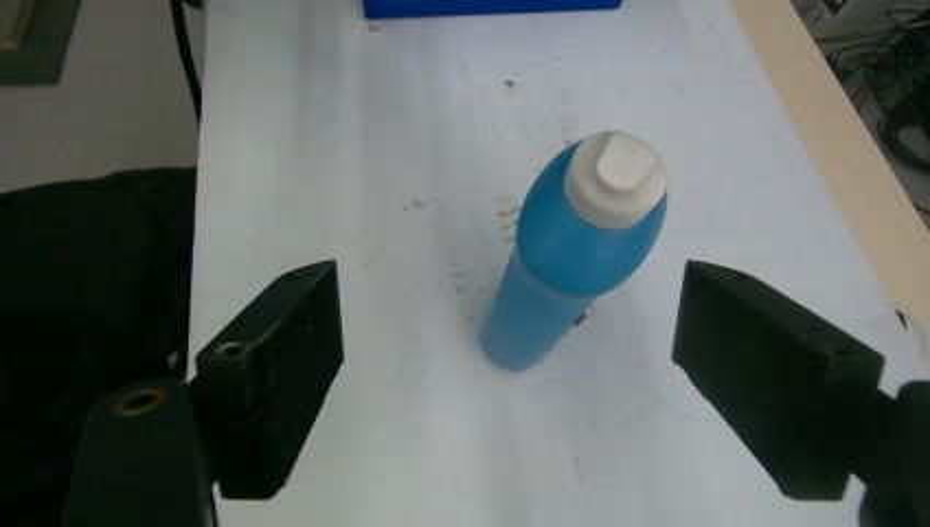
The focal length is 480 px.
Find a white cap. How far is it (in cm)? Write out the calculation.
Position in the image: (617, 176)
Edge pixels: (578, 214), (646, 146)
Apparent span = √((646 − 578)² + (214 − 146)²) = 96 px
Real span ≈ 3.1 cm
Depth = focal length × real span / apparent span = 480 × 3.1 / 96 = 15.5 cm
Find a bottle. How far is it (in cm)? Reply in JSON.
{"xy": [593, 214], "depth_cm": 16.1}
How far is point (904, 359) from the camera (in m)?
0.34
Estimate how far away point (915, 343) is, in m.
0.35
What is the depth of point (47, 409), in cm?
39.3
